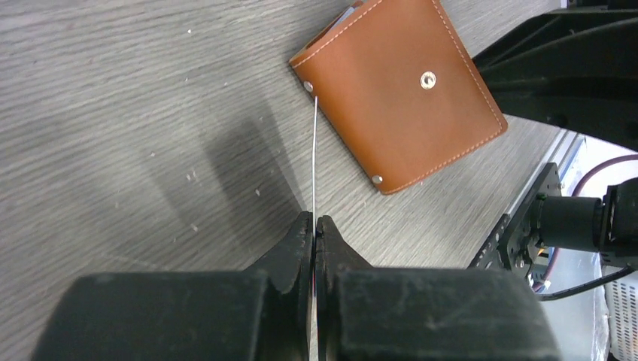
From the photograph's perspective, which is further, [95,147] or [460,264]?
[460,264]

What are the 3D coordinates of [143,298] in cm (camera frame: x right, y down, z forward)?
(-1.8, 1.2, 3.2)

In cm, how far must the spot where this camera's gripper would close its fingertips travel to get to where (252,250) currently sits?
3.6

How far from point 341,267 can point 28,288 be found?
10.6cm

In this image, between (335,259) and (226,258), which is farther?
(226,258)

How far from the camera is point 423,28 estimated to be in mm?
164

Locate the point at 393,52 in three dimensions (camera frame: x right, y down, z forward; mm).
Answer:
(38, -67, 167)

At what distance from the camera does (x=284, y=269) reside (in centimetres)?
8.2

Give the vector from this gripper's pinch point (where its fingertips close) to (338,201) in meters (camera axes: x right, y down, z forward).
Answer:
(0.014, -0.006, 0.048)

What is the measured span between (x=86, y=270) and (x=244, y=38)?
12.0 cm

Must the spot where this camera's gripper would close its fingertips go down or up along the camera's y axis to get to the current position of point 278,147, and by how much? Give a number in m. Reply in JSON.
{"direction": "up", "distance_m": 0.036}

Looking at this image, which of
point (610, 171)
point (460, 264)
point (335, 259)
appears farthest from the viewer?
point (610, 171)

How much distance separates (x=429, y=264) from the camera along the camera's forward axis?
26.3cm

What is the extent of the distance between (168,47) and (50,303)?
0.105m

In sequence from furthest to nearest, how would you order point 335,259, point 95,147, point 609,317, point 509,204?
point 609,317 → point 509,204 → point 95,147 → point 335,259

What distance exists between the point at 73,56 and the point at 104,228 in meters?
0.063

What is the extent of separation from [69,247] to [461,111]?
191mm

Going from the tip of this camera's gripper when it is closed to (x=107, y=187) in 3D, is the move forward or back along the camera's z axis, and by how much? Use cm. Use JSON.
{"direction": "back", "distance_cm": 2.8}

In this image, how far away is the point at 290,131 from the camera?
0.175 m

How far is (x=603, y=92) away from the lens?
147 millimetres

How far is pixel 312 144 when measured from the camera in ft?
0.605

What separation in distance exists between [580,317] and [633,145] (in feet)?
1.965

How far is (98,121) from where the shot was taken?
0.119 m

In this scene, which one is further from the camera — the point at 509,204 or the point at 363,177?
the point at 509,204

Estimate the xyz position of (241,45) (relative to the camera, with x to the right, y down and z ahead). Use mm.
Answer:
(-37, -66, 156)

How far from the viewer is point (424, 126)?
185mm

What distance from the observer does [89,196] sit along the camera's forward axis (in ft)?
0.386
